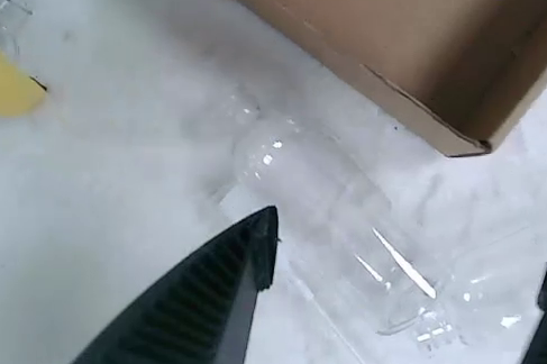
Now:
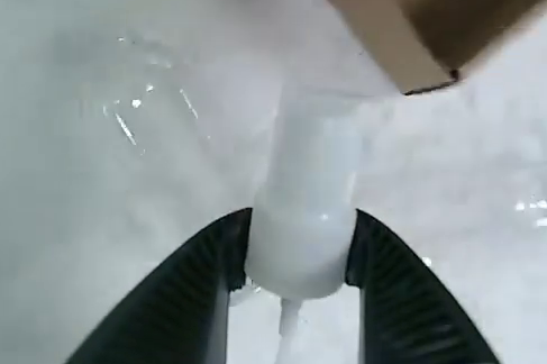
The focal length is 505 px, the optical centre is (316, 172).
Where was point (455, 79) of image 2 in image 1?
[488, 148]
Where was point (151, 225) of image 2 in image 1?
hidden
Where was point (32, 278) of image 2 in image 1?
out of view
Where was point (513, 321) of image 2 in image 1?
out of view
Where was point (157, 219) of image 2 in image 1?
hidden
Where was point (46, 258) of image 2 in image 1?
out of view
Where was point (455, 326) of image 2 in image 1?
on the gripper
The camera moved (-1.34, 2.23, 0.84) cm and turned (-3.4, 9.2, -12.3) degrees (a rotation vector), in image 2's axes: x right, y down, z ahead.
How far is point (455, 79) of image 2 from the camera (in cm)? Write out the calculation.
Match in image 1: (488, 148)
Lens distortion: small
Corrected for the turn = (488, 148) rotated by (3.4, -9.2, 12.3) degrees = (407, 147)
Disparity in y = 147 - 79 = 68 px
Pixels from centre = 147 - 172 = -25 px
Depth = (focal length · move down - pixels from centre · move ahead) / disparity = (505 · 2.23 - (-25) · 0.84) / 68 = (1126.15 - (-21)) / 68 = 1147.15 / 68 = 16.9 cm
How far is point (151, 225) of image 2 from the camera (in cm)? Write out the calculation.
Match in image 1: hidden, so can't triangulate
Depth by eye ≈ 20.5 cm
